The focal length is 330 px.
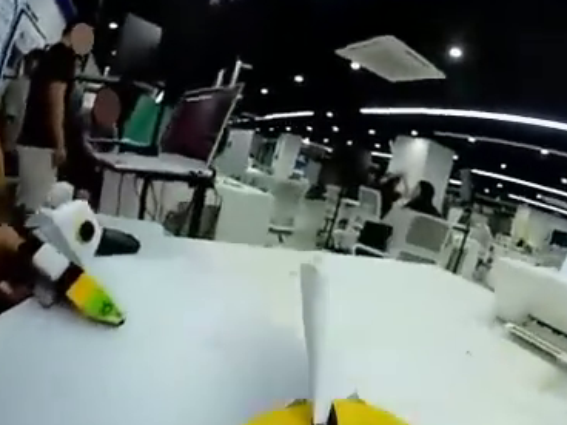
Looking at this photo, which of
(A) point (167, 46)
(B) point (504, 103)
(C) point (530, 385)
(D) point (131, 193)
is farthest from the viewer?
(B) point (504, 103)

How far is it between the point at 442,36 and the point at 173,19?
2.834 meters

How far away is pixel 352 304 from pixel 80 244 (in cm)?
42.5

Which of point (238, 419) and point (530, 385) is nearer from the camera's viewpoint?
point (238, 419)

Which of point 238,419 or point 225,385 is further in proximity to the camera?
point 225,385

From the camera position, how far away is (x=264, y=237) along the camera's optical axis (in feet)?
7.568

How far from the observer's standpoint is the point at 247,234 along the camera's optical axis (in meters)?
2.244

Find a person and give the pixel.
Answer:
[60, 99]

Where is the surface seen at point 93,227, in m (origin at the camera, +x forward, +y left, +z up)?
(0.302, 0.202, -0.009)

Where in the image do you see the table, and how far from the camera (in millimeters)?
(184, 390), 229 millimeters

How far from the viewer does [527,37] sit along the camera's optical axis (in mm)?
1965

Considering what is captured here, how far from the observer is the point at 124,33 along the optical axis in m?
1.337

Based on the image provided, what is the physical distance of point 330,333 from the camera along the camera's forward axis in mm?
397

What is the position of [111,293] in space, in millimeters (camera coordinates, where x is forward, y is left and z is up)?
(362, 221, -94)

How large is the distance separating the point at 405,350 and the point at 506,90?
4062 millimetres

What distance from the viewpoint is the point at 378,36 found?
307.2 centimetres

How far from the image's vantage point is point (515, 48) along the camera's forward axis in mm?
2235

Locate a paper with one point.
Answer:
(312,319)

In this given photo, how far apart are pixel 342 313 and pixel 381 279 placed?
294mm

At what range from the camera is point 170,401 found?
21.1 cm
